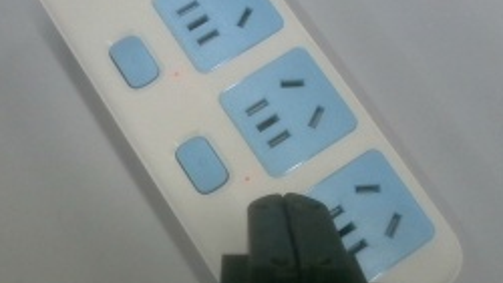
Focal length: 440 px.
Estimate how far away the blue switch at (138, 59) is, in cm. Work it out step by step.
Real size: about 1.2 cm
Edges: (119, 71), (150, 52)
Apparent size = sqrt((150 - 119)^2 + (71 - 52)^2) = 36 px
Depth = focal length * real size / apparent size = 440 * 1.2 / 36 = 14.7 cm
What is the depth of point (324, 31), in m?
0.179
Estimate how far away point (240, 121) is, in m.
0.142
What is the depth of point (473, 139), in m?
0.173
